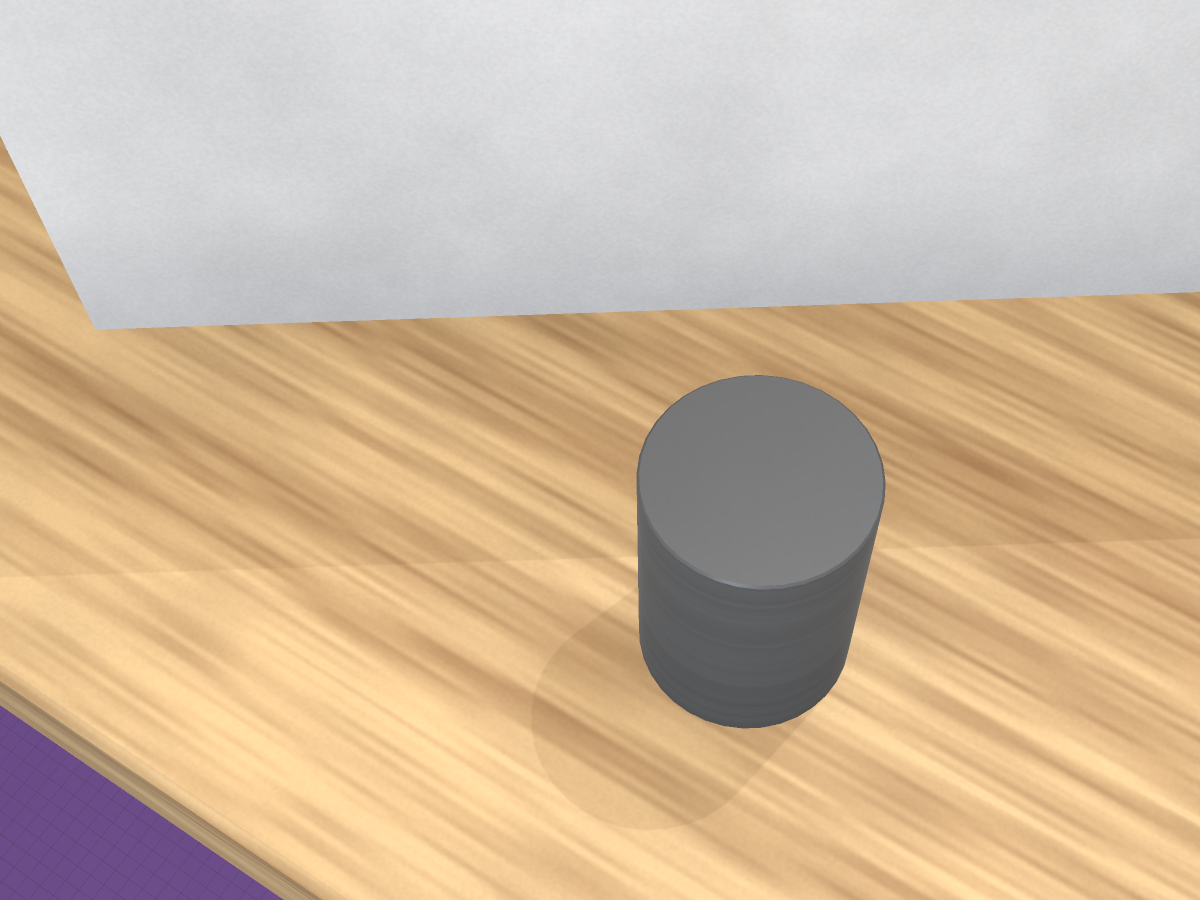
Say the depth of the point at [655, 531].
Answer: It's about 235 millimetres away.
Say the depth of the cylinder @ [753, 546].
Answer: It's about 233 millimetres away.
Say the depth of the point at [343, 256].
Answer: It's about 302 millimetres away.
Say the depth of the point at [331, 149].
Answer: It's about 277 millimetres away.
Say the depth of the point at [114, 463].
Answer: It's about 303 millimetres away.
Say the depth of the point at [786, 84].
Answer: It's about 266 millimetres away.
Given 200 millimetres, is the point at [747, 261] nearer the camera than that?
Answer: No
